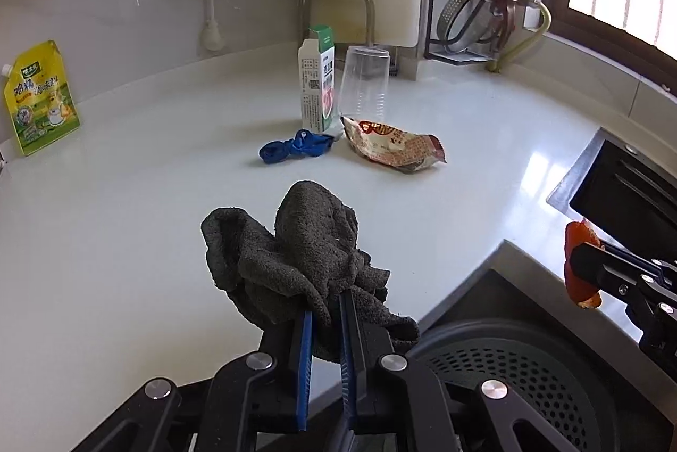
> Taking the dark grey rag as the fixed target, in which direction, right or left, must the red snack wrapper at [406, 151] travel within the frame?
Left.
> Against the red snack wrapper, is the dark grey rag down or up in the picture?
Down.
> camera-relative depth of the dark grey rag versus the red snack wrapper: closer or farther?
Closer.
